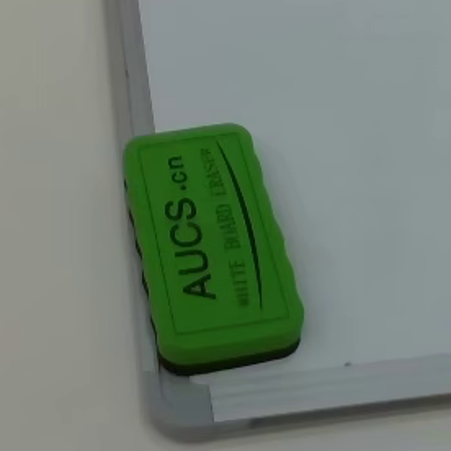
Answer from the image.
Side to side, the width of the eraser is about 60 millimeters.
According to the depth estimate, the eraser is 406 millimeters from the camera.
